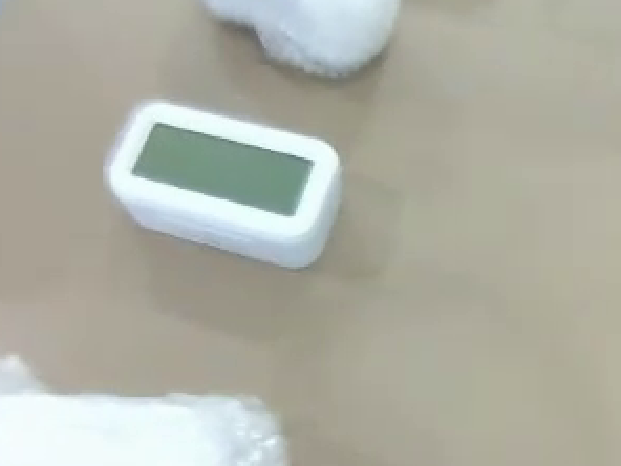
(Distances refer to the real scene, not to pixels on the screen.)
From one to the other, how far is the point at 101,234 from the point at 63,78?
0.463 ft

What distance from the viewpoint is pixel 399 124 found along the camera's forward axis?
0.52 meters

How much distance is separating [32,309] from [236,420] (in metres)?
0.20

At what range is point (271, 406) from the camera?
0.45 meters

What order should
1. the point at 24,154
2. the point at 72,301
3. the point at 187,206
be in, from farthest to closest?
the point at 24,154 → the point at 72,301 → the point at 187,206

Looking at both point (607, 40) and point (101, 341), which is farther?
point (607, 40)

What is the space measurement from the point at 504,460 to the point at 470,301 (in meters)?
0.10

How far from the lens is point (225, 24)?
1.855 feet

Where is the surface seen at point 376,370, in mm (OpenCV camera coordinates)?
(39, 82, 450)

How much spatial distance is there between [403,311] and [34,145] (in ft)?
0.96

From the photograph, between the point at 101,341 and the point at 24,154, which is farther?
the point at 24,154

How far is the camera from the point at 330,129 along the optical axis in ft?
1.70

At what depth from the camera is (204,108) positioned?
1.756ft

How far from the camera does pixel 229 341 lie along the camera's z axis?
46.5 cm

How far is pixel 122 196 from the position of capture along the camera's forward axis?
1.519ft

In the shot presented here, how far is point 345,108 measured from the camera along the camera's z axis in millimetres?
526

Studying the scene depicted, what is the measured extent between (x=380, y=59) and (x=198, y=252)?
191 mm

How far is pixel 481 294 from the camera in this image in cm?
46.3

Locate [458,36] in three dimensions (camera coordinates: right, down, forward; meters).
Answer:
(0.107, -0.146, 0.544)

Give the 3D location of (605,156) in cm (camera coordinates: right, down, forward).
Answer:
(20.1, -5.6, 49.6)

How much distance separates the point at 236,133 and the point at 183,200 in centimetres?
5.4

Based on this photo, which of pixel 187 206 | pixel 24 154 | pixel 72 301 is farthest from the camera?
pixel 24 154

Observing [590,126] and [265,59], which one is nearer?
[590,126]
